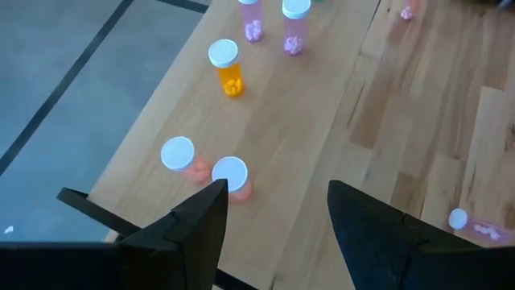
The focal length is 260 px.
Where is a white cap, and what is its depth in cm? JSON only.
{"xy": [229, 169], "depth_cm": 19.2}
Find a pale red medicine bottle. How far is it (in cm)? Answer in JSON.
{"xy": [179, 159], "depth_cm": 19.7}
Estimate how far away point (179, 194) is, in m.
0.247
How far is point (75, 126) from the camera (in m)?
1.417
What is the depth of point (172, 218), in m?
0.070
